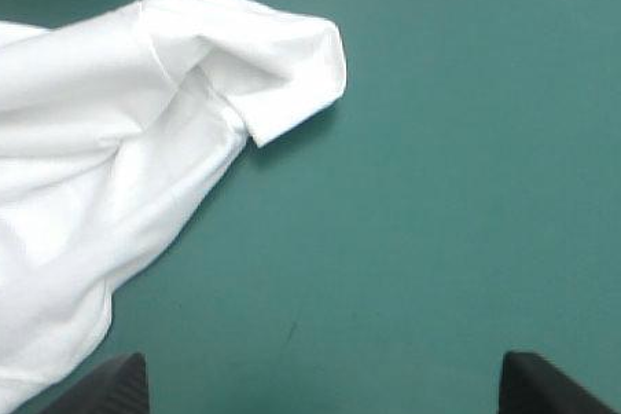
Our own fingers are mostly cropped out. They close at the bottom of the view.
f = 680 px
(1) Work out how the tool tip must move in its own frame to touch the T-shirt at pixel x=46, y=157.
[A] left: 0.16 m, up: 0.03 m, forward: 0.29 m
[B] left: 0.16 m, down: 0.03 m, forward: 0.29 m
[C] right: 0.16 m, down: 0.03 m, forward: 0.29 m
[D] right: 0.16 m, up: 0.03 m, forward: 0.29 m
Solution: [B] left: 0.16 m, down: 0.03 m, forward: 0.29 m
